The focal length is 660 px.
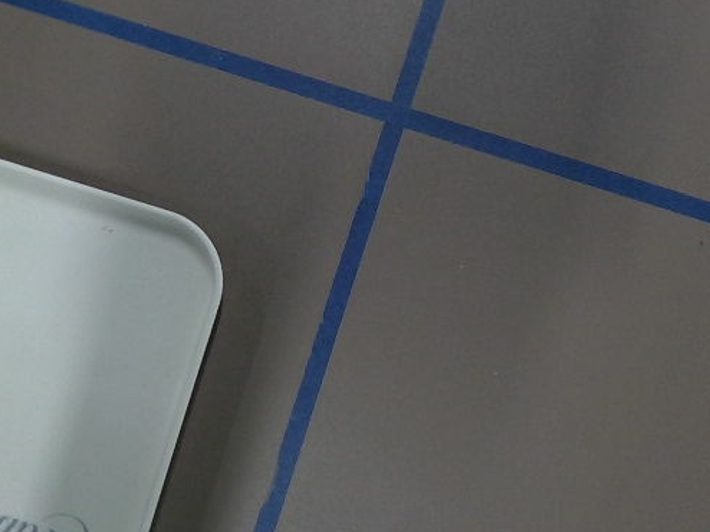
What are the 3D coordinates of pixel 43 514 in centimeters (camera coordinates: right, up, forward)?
(-15.7, -12.5, 32.9)

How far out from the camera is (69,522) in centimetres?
32.9

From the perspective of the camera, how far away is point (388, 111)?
33.4 cm

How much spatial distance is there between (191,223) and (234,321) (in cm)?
5.3

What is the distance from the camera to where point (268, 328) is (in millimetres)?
333

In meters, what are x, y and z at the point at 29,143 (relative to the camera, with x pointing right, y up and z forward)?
(-0.164, 0.062, 0.333)

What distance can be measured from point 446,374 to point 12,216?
0.759 ft

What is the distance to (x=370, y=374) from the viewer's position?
0.333 meters

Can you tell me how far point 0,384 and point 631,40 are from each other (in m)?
0.360

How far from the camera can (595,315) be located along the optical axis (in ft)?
1.095

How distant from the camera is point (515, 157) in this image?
1.096ft

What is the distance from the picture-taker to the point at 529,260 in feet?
1.095

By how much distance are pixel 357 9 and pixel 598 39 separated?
0.399ft

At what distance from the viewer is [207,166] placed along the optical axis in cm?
33.3

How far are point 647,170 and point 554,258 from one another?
6.4 cm

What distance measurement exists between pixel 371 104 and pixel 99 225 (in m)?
0.149

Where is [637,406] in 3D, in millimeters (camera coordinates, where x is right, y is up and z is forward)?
(142, -71, 334)

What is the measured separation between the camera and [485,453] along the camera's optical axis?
33.3cm
